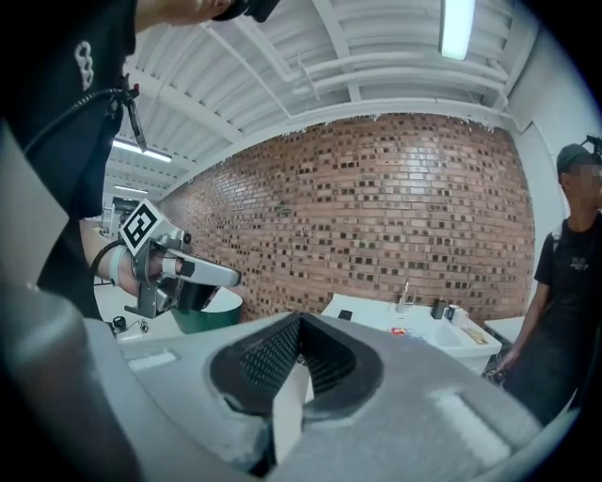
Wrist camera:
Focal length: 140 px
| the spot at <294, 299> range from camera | 4.1 feet |
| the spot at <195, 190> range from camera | 7.4 feet |
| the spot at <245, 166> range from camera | 5.4 feet |
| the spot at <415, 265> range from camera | 2.8 feet |
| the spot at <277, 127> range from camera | 4.8 feet |
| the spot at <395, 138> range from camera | 3.0 feet |
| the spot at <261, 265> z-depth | 4.7 feet |
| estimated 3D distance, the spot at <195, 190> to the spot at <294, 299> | 8.8 feet |
